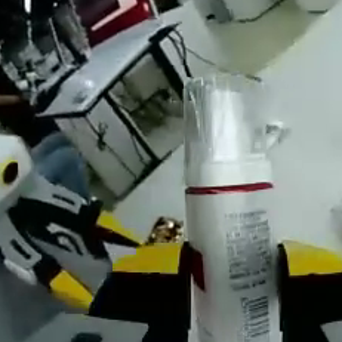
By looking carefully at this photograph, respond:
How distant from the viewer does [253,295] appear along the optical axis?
0.106 metres

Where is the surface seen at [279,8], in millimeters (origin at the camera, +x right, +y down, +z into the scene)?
(1282, -1973, 3274)

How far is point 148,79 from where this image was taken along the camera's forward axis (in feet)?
7.527

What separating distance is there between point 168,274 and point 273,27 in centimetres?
338.6

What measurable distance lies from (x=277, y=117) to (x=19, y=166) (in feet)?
1.232

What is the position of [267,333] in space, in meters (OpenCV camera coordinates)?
(0.034, 0.066, 0.108)

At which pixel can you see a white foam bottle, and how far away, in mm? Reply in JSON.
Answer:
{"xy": [231, 246], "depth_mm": 102}

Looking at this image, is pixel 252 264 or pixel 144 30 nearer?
pixel 252 264

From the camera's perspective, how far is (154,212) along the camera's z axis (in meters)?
0.479

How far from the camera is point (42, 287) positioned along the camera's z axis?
0.252m

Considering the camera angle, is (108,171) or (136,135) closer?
(136,135)

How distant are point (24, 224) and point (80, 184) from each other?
54.58 inches

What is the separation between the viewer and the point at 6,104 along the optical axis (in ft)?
6.401

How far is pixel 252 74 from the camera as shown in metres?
2.367

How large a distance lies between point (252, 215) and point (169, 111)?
234.6 centimetres

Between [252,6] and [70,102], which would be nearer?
[70,102]

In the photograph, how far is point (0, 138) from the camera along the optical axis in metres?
0.255

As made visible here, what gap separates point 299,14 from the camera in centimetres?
277.5
